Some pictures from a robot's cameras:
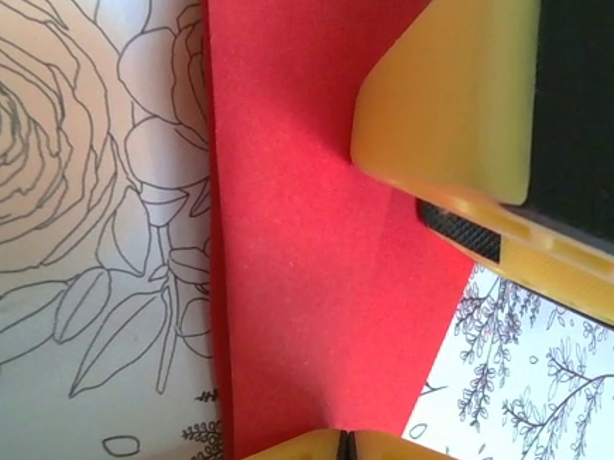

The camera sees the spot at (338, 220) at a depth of 0.102 m.
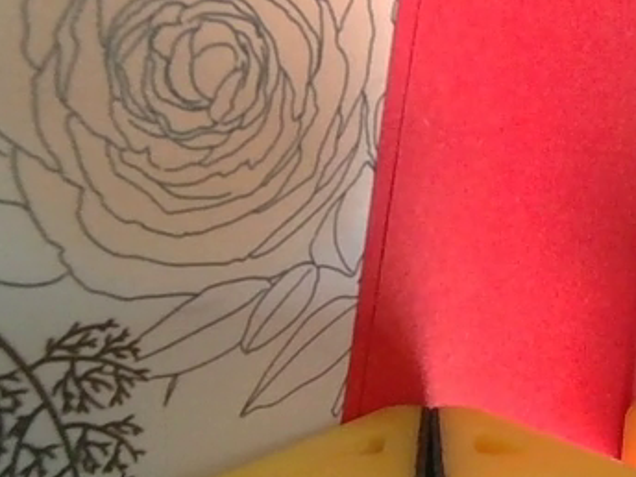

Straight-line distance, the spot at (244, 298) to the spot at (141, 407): 0.014 m.
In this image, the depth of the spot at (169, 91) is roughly 0.063 m.
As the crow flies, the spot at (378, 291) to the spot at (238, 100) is 0.029 m.
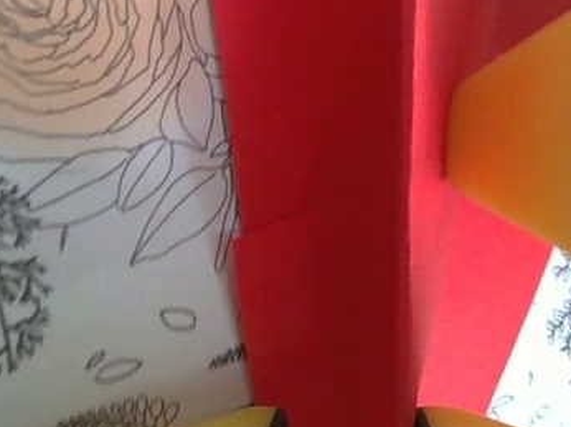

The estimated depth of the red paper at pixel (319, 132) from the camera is 0.098 m.
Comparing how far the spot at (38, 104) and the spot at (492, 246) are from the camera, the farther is the spot at (492, 246).
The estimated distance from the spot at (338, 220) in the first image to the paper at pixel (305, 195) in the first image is 0.009 m.
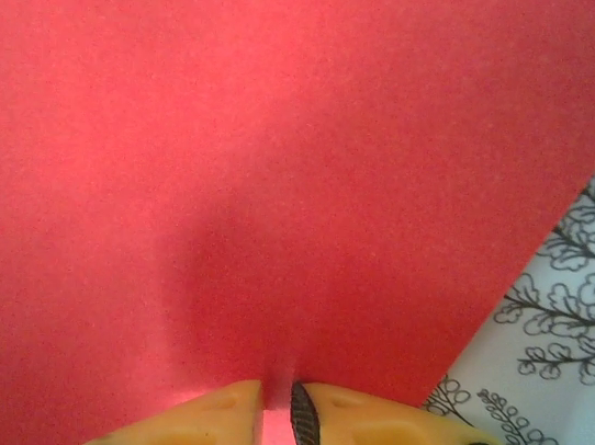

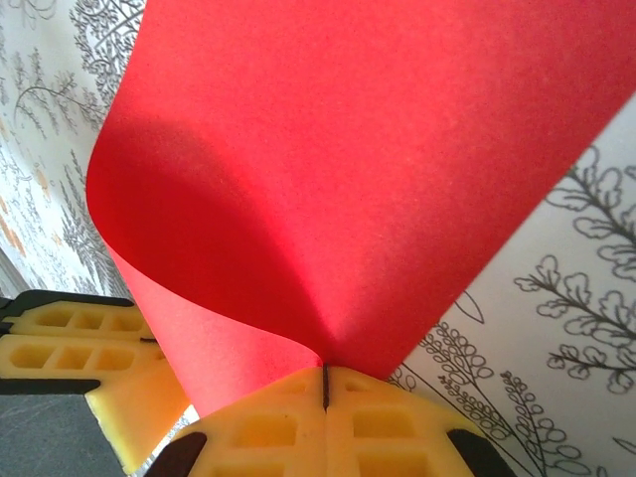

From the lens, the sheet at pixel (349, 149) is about 0.069 m away.
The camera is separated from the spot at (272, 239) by 0.090 m.
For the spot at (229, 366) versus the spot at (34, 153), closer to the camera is the spot at (229, 366).
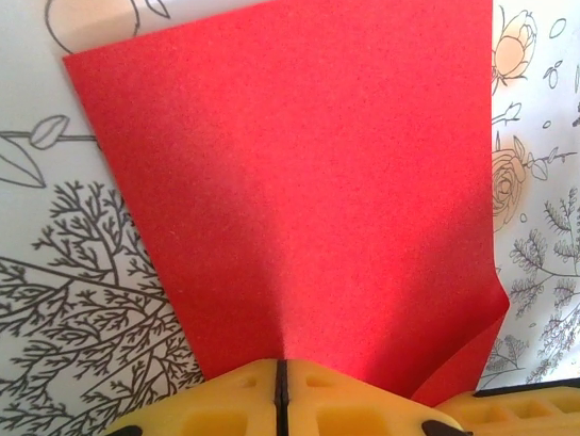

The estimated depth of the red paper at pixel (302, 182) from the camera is 0.085 m.
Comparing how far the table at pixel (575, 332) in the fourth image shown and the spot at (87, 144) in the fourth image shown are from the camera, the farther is the spot at (87, 144) in the fourth image shown.
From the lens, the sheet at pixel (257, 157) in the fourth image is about 0.073 m away.
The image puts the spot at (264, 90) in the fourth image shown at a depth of 0.068 m.
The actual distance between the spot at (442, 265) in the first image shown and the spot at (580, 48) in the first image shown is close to 0.077 m.
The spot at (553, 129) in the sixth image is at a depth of 0.135 m.
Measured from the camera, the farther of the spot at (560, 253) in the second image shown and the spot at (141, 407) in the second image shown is the spot at (560, 253) in the second image shown.
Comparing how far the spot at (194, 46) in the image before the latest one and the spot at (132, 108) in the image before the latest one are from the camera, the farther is the spot at (132, 108) in the image before the latest one.
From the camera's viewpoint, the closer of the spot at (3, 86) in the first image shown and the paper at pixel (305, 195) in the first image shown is the spot at (3, 86) in the first image shown.
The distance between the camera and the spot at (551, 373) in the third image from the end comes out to 0.062 m.
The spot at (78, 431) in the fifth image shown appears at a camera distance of 0.112 m.
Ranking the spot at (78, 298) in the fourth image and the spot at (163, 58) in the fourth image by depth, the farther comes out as the spot at (78, 298) in the fourth image.
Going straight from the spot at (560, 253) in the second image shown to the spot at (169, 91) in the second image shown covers 0.059 m.
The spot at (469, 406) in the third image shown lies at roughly 0.126 m from the camera.
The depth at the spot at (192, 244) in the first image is 0.087 m.
